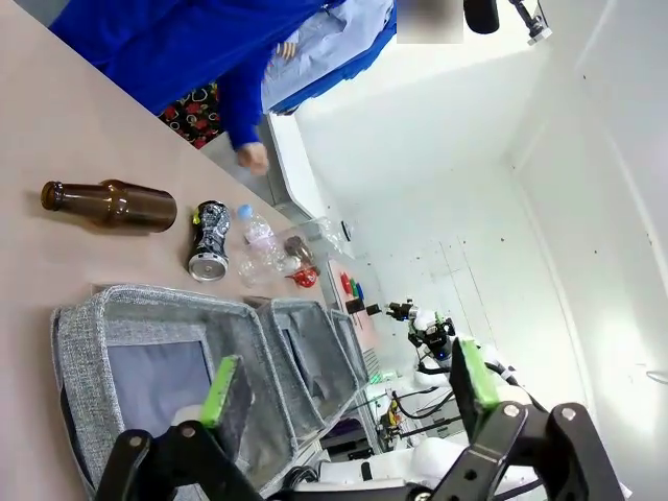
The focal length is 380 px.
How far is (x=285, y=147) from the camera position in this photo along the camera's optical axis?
1503mm

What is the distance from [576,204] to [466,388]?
10.064 feet

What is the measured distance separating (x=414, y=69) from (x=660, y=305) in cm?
219.5

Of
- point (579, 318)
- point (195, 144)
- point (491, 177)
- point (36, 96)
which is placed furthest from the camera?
point (491, 177)

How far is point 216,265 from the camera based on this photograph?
0.523 metres

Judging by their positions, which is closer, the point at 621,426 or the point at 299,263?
the point at 299,263

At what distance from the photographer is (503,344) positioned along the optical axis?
124.17 inches

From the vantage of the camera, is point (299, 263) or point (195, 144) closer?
point (299, 263)

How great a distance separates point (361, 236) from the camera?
367.5 cm

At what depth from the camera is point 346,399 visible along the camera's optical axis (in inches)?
28.21

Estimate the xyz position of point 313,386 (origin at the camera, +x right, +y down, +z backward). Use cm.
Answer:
(-4.5, 28.6, -79.7)

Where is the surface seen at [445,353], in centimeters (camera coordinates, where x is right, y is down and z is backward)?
(35.8, 31.3, -115.8)

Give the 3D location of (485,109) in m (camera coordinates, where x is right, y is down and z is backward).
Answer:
(1.141, -1.105, -2.544)

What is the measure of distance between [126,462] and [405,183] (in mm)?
3453

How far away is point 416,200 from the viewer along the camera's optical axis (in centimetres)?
358.5

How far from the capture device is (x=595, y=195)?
224.4 cm

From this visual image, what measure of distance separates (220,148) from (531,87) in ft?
7.453

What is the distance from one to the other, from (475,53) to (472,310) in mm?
2213

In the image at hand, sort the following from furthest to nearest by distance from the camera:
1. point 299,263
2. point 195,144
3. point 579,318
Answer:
point 579,318, point 195,144, point 299,263

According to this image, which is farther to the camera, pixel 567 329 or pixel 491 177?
pixel 491 177

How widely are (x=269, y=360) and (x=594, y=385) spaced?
3.559 m

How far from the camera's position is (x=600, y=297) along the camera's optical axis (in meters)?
2.510

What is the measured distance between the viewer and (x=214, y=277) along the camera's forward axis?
548 millimetres
